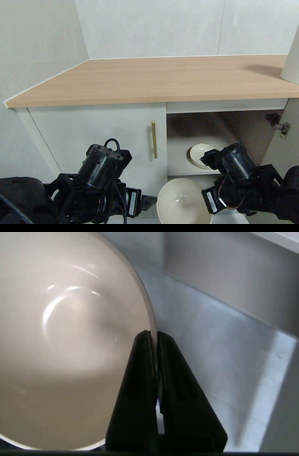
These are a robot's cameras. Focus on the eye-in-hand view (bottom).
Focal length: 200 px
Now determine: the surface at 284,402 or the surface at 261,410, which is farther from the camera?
the surface at 261,410
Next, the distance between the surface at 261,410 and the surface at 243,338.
approx. 23.1 centimeters
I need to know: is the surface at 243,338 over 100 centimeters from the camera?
no
